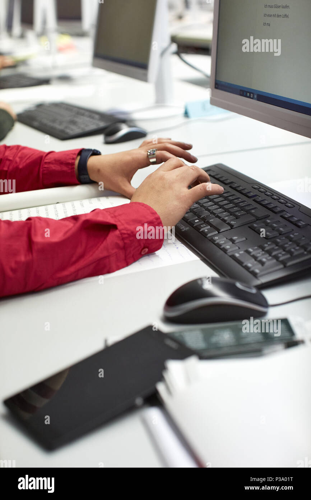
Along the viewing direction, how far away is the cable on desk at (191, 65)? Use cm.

166.3cm

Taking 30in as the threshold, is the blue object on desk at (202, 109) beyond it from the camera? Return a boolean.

true

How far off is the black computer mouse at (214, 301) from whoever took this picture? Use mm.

820mm

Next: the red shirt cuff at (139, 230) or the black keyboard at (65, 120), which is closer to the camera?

the red shirt cuff

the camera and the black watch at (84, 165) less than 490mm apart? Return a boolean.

false

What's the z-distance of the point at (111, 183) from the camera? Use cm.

110.6cm

